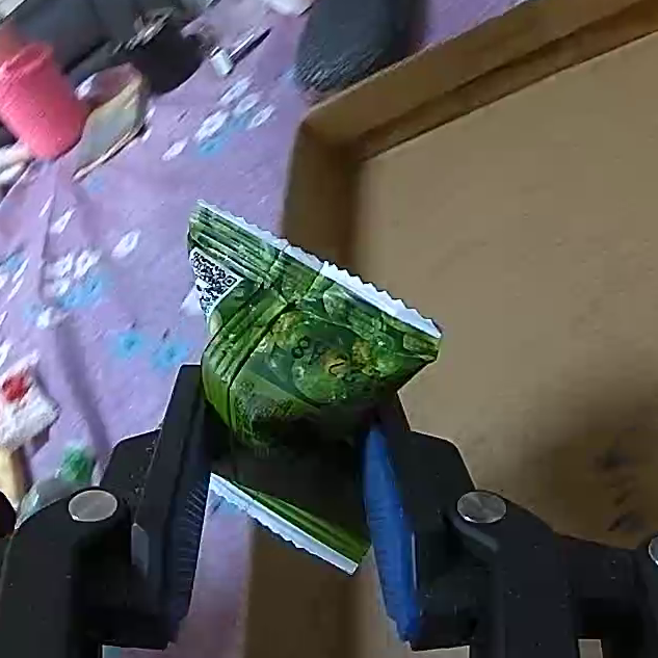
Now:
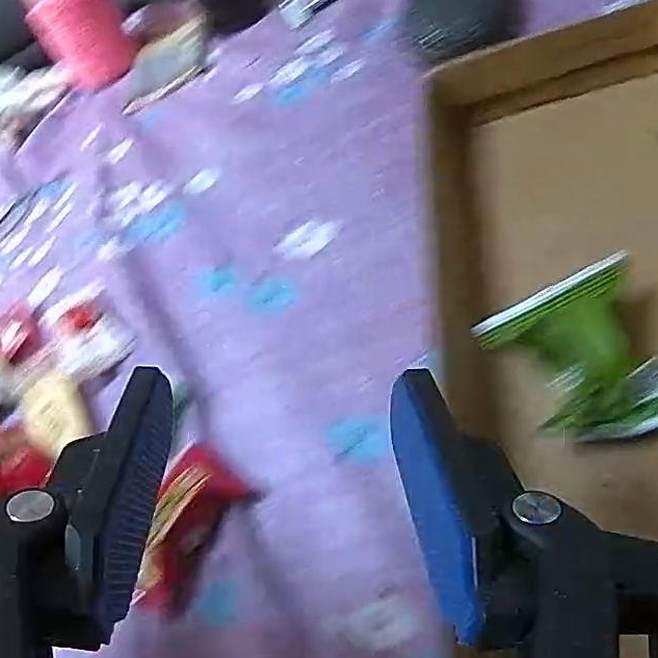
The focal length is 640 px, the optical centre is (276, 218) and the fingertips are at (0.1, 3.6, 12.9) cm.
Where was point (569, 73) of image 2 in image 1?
[456, 90]
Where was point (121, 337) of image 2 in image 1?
[46, 404]
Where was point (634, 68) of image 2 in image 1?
[530, 72]
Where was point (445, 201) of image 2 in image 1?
[322, 246]
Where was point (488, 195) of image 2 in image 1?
[366, 236]
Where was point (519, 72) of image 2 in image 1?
[398, 98]
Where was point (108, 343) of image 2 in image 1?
[36, 410]
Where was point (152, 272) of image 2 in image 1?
[78, 338]
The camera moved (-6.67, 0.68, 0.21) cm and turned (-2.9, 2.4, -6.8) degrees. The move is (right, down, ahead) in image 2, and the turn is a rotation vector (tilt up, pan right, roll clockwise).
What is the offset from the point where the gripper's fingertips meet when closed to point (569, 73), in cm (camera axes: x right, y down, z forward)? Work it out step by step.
Match in image 1: (456, 90)
Lens distortion: too large to triangulate
Estimated depth ≈ 29.1 cm
Right of the camera ≈ 14.7 cm
Down from the camera ≈ -7.3 cm
From the fingertips = (right, down, depth) - fingertips = (14.7, -7.3, 29.1) - (0.1, 3.6, 12.9) = (14.6, -10.9, 16.2) cm
Between the fingers? no
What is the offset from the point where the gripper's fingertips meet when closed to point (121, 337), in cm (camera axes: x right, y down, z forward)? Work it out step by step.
Match in image 1: (46, 404)
Lens distortion: too large to triangulate
Estimated depth ≈ 31.3 cm
Right of the camera ≈ -7.9 cm
Down from the camera ≈ 6.0 cm
From the fingertips = (right, down, depth) - fingertips = (-7.9, 6.0, 31.3) - (0.1, 3.6, 12.9) = (-8.0, 2.4, 18.4) cm
Between the fingers? no
